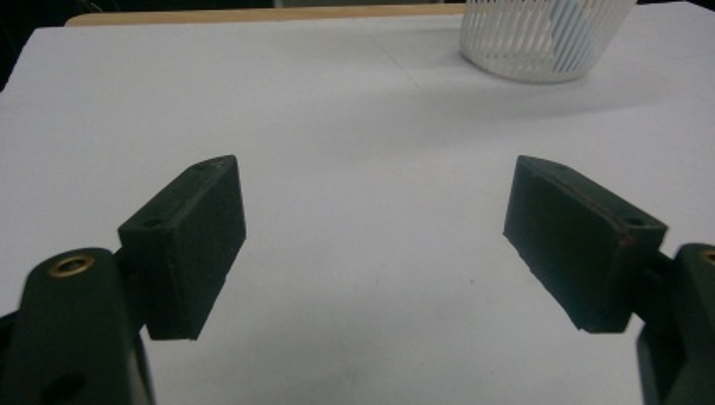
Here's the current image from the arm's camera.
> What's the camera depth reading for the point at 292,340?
134 millimeters
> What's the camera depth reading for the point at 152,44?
298 millimeters
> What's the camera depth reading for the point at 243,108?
241 millimeters
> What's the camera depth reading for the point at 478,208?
194 millimeters
